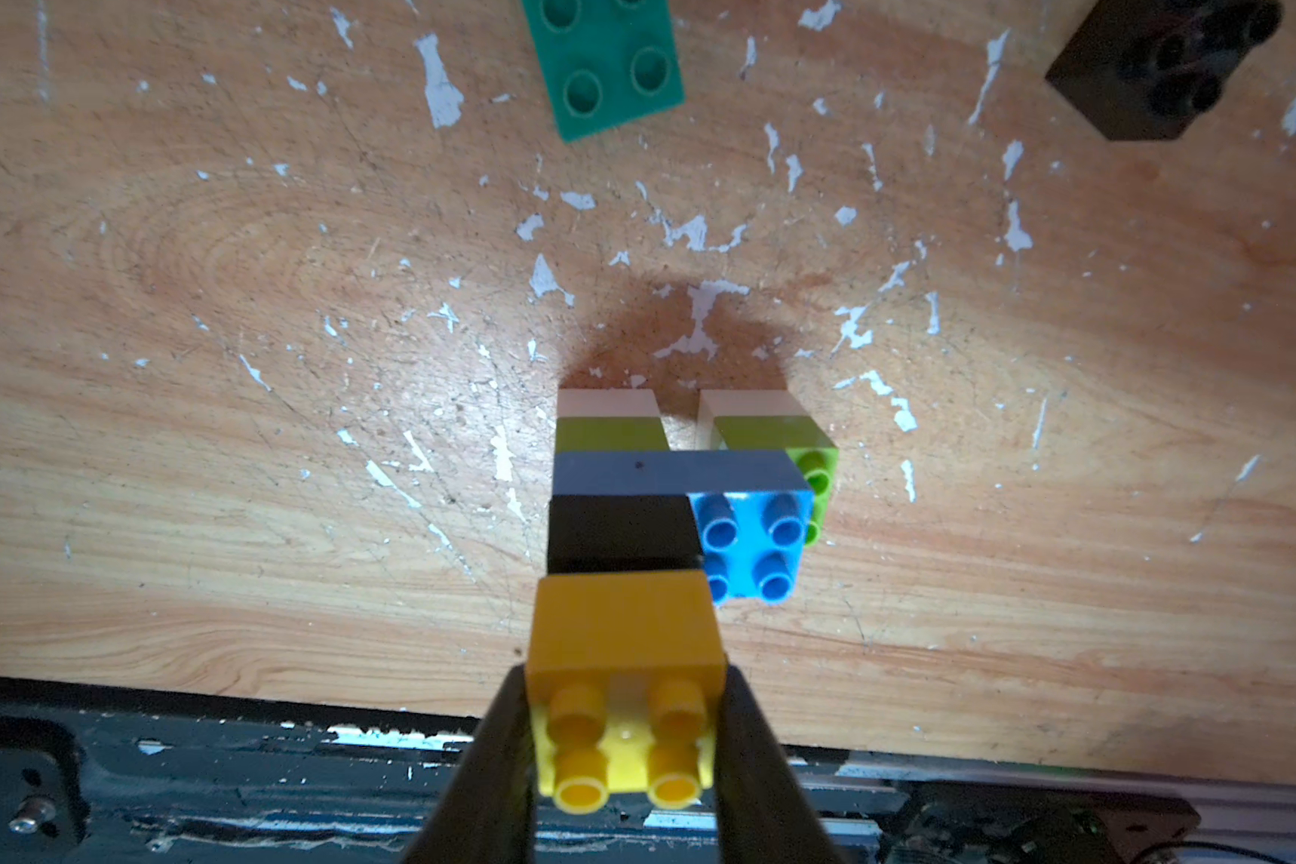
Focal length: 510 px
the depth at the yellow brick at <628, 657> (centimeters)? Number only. 8.0
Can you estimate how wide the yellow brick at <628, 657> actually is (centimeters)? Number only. 3.1
